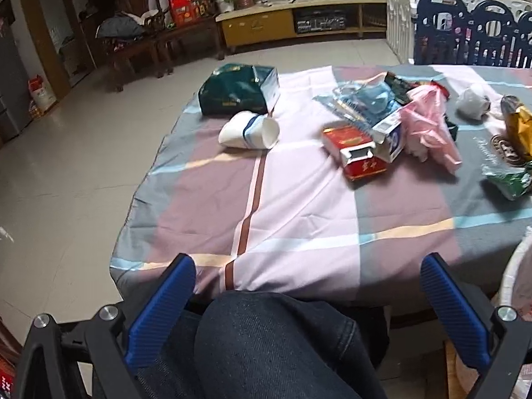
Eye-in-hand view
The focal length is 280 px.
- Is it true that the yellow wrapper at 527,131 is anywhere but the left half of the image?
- yes
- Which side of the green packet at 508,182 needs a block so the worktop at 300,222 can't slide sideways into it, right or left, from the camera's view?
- left
